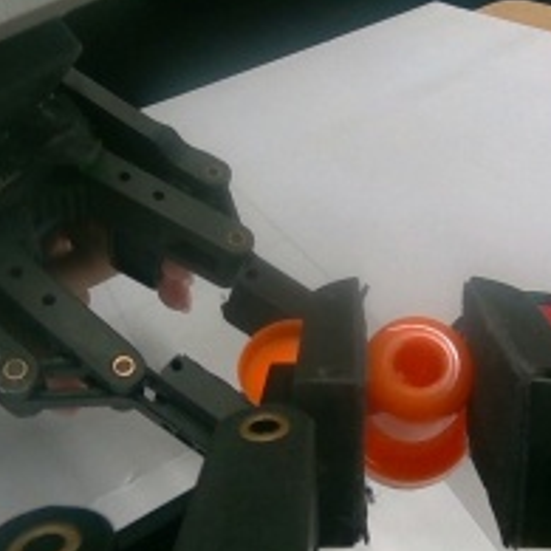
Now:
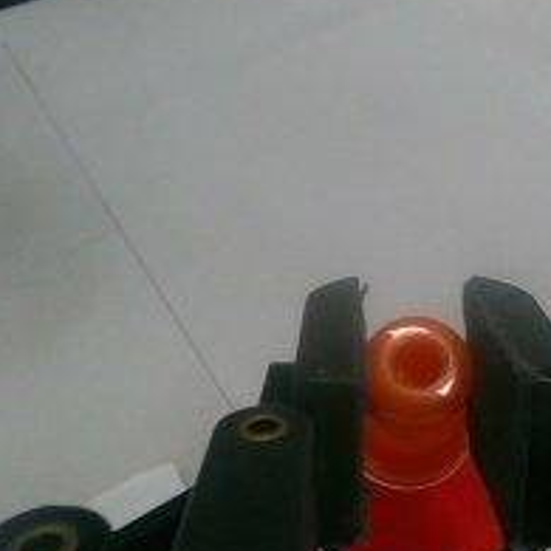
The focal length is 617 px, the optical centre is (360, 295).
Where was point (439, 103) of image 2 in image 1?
[513, 143]
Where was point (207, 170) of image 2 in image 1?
[345, 198]
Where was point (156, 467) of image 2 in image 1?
hidden
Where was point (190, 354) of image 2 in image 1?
hidden
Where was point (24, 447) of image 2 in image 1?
hidden
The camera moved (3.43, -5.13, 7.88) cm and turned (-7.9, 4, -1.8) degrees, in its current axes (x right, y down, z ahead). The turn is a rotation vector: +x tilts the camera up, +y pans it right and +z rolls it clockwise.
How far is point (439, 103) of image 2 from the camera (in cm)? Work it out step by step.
In image 1: (513, 143)
Lens distortion: small
Corrected for the turn = (513, 143) rotated by (7.9, -4, 1.8) degrees = (480, 57)
Disparity in y = 57 - 103 = -46 px
Pixels from centre = 57 - 295 = -238 px
Depth = (focal length * move down - pixels from centre * move ahead) / disparity = (617 * (-5.13) - (-238) * 7.88) / (-46) = (-3165.21 - (-1875.44)) / (-46) = -1289.77 / (-46) = 28.0 cm
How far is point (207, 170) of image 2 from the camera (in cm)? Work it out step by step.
In image 1: (345, 198)
Lens distortion: small
Corrected for the turn = (345, 198) rotated by (7.9, -4, 1.8) degrees = (305, 107)
Disparity in x = 305 - 207 = 98 px
Pixels from centre = 305 - 360 = -55 px
Depth = (focal length * move right - pixels from centre * move ahead) / disparity = (617 * 3.43 - (-55) * 7.88) / 98 = (2116.31 - (-433.4)) / 98 = 2549.71 / 98 = 26.0 cm
